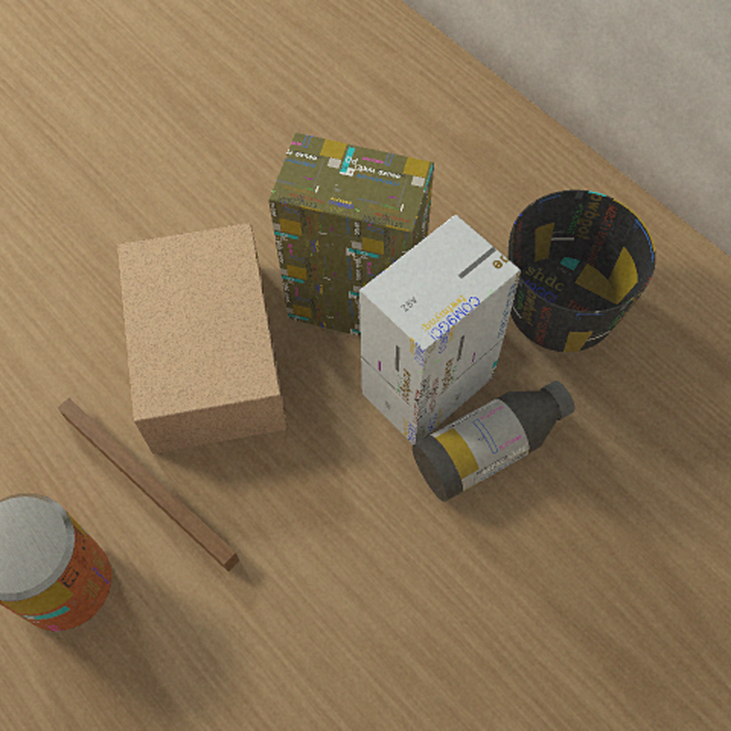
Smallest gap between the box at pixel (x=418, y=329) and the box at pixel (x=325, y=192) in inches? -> about 0.3 inches
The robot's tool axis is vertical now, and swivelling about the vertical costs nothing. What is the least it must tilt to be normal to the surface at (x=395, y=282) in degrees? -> about 0°
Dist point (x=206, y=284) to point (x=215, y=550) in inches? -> about 8.4 inches
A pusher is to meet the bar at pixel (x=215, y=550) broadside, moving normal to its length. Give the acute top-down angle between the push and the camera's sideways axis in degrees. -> about 47°
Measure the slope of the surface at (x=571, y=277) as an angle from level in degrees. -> about 0°
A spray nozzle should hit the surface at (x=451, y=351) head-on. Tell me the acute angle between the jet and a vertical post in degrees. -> about 90°
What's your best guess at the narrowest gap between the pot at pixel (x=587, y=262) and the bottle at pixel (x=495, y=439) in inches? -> about 1.5 inches
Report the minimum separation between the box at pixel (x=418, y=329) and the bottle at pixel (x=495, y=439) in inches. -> about 0.3 inches
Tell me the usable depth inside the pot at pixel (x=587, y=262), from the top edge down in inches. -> about 3.3 inches
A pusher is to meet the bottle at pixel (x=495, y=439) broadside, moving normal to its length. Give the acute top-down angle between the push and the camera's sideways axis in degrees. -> about 60°
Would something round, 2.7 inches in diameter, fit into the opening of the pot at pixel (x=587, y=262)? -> yes
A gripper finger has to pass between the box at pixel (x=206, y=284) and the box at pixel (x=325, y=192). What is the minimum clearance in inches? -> about 0.7 inches
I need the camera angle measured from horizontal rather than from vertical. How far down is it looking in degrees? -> about 64°
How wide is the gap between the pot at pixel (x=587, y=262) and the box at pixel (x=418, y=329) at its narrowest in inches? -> about 1.5 inches
